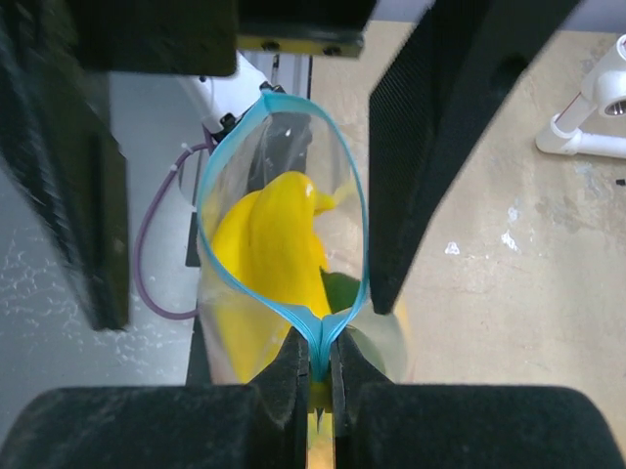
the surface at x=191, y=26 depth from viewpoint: 11.3 centimetres
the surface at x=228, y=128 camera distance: 38.4 centimetres
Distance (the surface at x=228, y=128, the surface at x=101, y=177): 29.1 centimetres
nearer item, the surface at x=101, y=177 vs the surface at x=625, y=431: The surface at x=101, y=177
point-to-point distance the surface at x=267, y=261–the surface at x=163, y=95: 46.9 centimetres
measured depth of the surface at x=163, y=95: 56.3 centimetres
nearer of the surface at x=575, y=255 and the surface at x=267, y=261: The surface at x=267, y=261
